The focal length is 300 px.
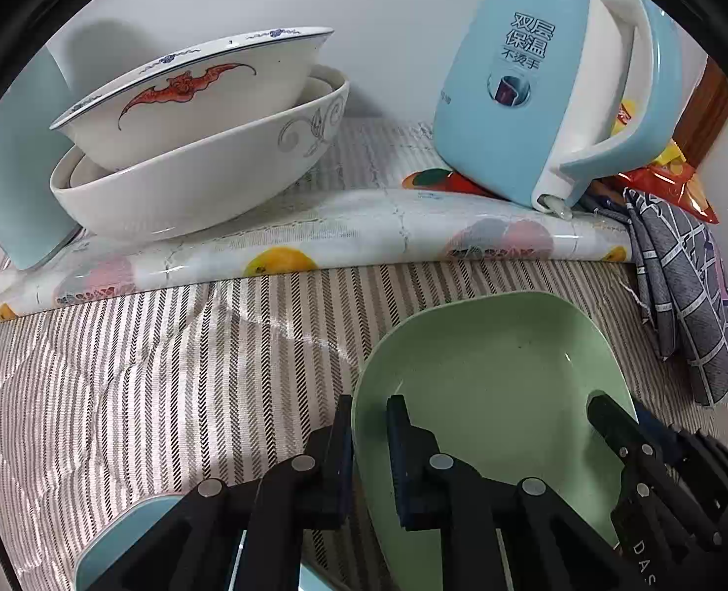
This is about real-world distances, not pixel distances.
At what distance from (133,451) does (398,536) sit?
0.127m

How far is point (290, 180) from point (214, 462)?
0.140 metres

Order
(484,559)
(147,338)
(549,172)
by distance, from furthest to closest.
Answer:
(549,172) > (147,338) > (484,559)

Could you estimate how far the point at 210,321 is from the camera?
139mm

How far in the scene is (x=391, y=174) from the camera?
21.3cm

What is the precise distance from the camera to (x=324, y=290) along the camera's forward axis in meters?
0.155

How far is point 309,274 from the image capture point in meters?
0.158

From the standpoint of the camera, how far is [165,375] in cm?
12.2

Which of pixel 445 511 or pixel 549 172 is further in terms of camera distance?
pixel 549 172

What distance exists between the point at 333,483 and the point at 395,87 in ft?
1.044

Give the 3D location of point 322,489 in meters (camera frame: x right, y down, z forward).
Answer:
(-0.011, 0.050, 0.066)

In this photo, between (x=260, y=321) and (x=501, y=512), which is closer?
(x=501, y=512)

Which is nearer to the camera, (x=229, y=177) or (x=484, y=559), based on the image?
(x=484, y=559)

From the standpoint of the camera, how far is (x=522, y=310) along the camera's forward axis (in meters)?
0.135

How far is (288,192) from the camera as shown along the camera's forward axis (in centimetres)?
18.8

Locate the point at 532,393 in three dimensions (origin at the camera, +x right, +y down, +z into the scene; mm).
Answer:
(86, 48, 132)

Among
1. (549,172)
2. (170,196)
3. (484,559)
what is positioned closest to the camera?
(484,559)

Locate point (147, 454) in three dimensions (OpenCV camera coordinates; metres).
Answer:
(-0.104, 0.071, 0.101)

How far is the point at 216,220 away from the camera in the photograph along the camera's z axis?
0.134 meters

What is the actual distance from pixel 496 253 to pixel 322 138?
0.374 ft

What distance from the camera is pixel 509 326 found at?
0.139 metres

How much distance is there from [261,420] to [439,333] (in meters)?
0.087

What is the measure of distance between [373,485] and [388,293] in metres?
0.094
